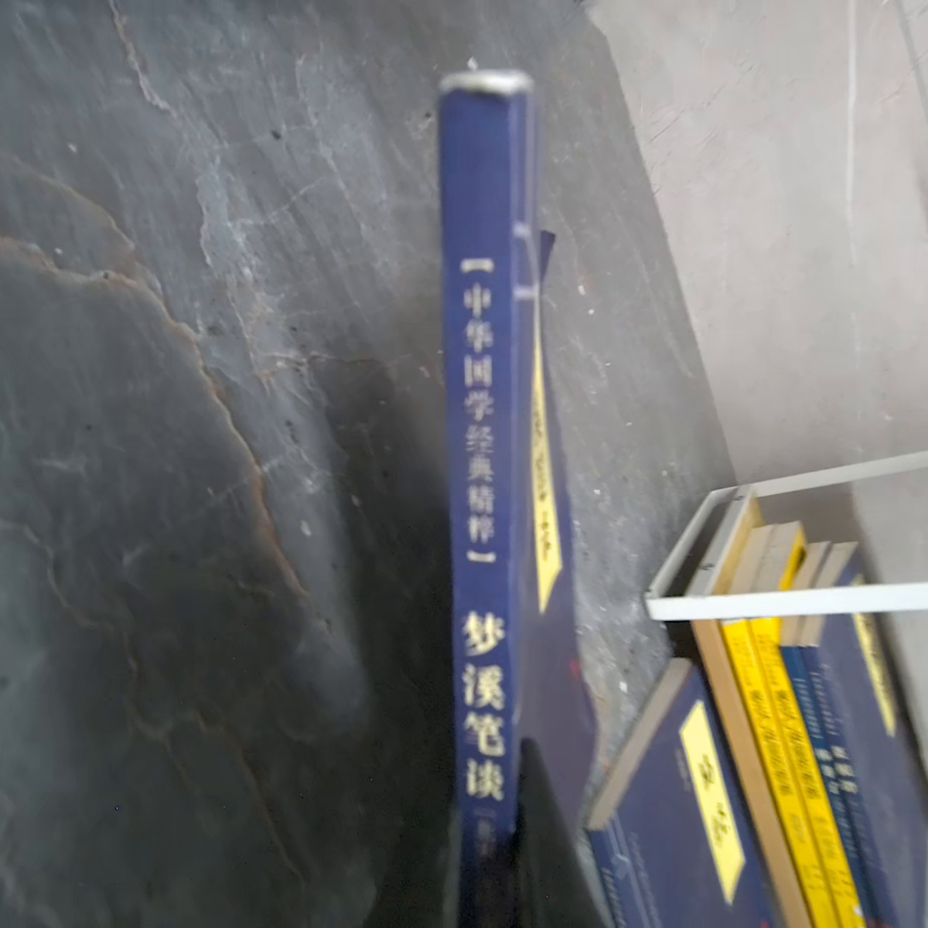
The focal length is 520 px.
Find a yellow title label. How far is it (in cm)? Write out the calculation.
Position in the image: (726, 848)
Endpoints: (690, 711), (736, 885)
Span in the image = √((736 − 690)² + (885 − 711)²) = 180 px
True span ≈ 9.6 cm
Distance from the camera = focal length × true span / span in the image = 520 × 9.6 / 180 = 27.7 cm
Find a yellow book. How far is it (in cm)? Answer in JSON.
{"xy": [778, 543], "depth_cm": 35.0}
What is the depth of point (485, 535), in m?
0.057
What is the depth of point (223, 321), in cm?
13.4
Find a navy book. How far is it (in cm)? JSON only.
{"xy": [670, 826], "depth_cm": 24.6}
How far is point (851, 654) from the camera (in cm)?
29.9
